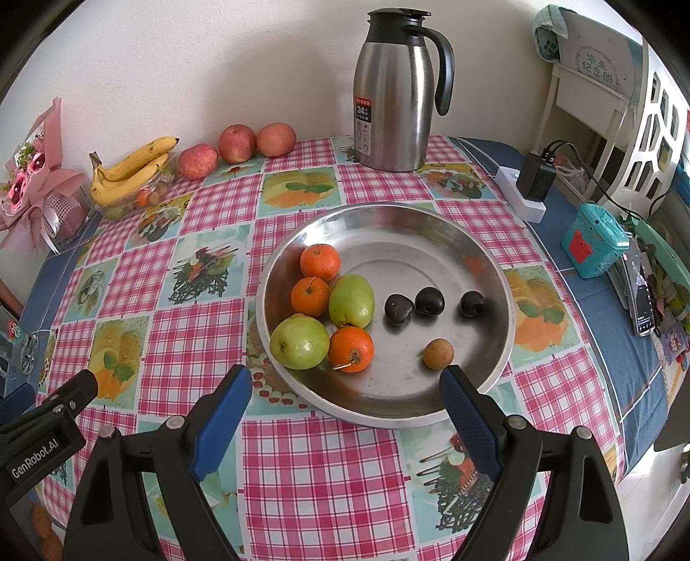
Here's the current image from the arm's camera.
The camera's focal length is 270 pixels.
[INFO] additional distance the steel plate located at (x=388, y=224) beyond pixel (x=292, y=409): 9.4 centimetres
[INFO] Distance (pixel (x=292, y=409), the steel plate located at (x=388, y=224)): 22.2 centimetres
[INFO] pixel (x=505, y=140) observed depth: 49.2 centimetres
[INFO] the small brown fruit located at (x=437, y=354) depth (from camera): 20.5 centimetres
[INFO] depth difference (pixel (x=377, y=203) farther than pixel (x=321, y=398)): 11.4 centimetres
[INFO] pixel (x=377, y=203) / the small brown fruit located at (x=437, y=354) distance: 18.0 centimetres
